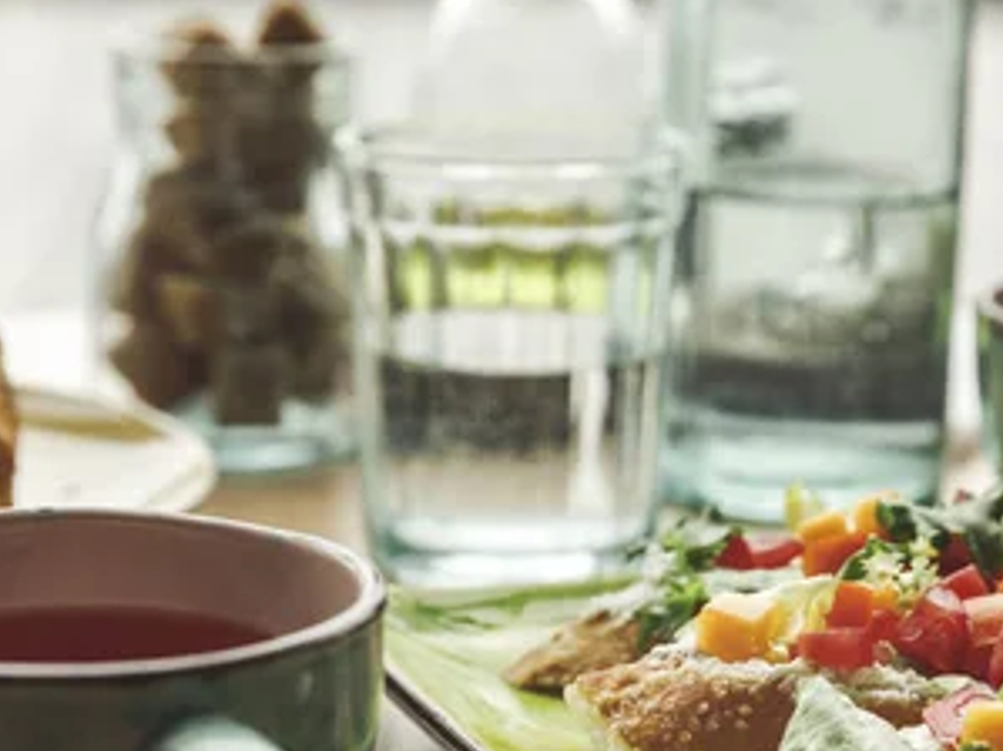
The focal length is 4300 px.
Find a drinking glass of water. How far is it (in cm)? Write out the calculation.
Position in the image: (508, 353)
Edges: (508, 581), (511, 152)
Span in the image = sqrt((511 - 508)^2 + (581 - 152)^2) = 429 px
Actual span ≈ 9.6 cm
Distance from the camera = focal length * actual span / span in the image = 4300 * 9.6 / 429 = 96.2 cm
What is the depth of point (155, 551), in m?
0.727
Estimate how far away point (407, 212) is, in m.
0.958
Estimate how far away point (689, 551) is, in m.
0.844
